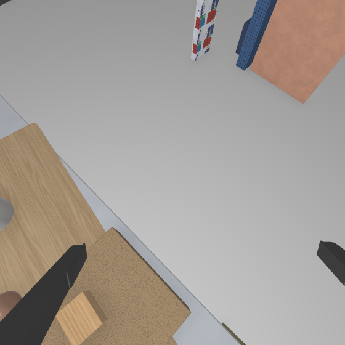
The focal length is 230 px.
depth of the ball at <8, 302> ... 36.1 centimetres
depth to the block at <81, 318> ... 31.2 centimetres
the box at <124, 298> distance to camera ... 34.8 centimetres
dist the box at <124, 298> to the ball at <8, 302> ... 19.0 centimetres
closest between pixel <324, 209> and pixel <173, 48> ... pixel <324, 209>
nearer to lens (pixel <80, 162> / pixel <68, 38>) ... pixel <80, 162>
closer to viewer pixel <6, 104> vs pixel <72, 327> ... pixel <72, 327>
